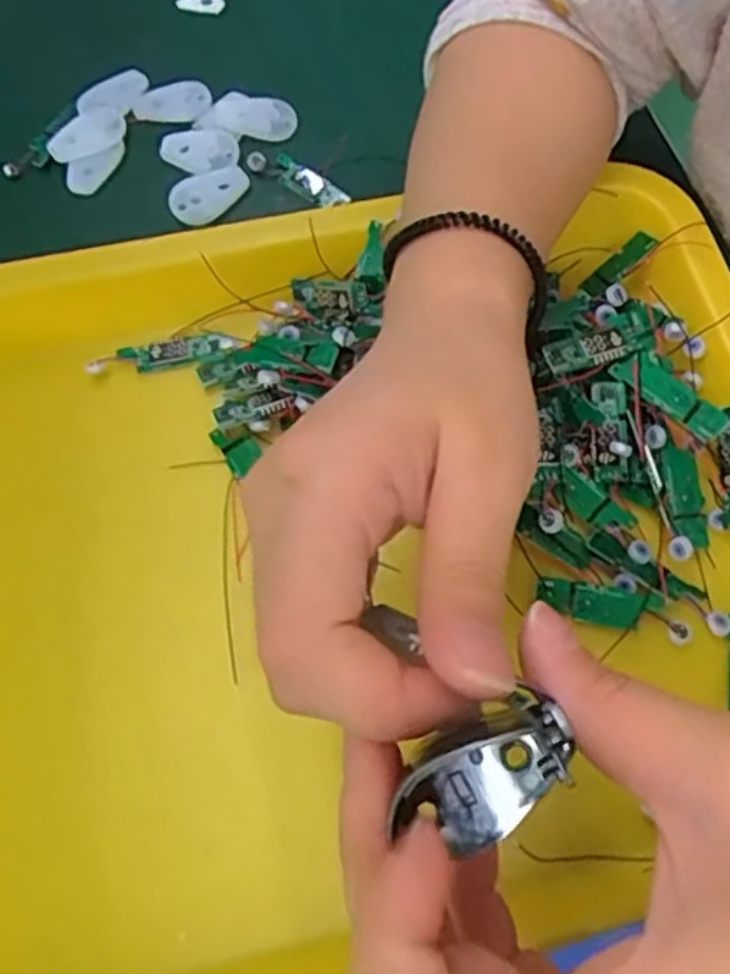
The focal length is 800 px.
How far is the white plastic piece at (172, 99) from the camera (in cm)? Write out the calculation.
Edges: (131, 110), (212, 99)
Physical size ≈ 3.8 cm
Size in the image = √((212 − 131)² + (110 − 99)²) = 82 px
Distance = focal length × physical size / size in the image = 800 × 3.8 / 82 = 37.1 cm
